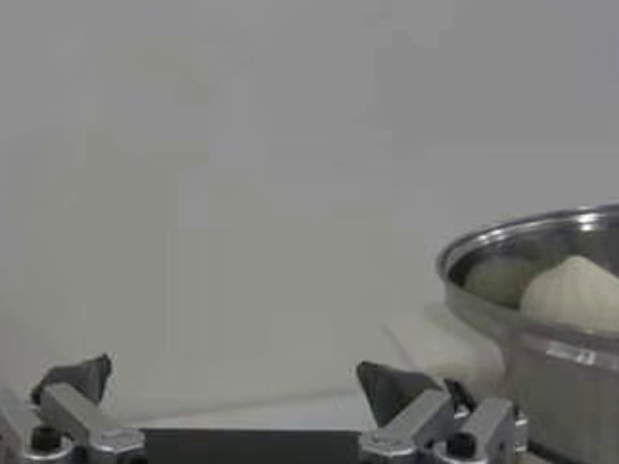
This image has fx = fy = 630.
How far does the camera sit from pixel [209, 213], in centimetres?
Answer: 67.3 cm from the camera.
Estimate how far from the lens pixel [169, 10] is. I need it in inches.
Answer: About 24.5 in.
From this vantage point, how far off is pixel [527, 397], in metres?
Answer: It's about 0.339 m away.
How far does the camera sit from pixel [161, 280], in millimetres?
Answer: Close to 683 mm.
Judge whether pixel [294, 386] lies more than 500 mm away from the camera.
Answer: Yes
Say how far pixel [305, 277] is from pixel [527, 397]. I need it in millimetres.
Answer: Around 378 mm, point to point.
